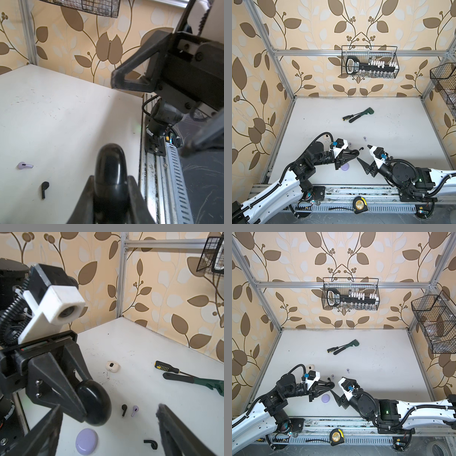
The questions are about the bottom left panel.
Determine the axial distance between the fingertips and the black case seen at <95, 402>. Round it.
Roughly 1 in
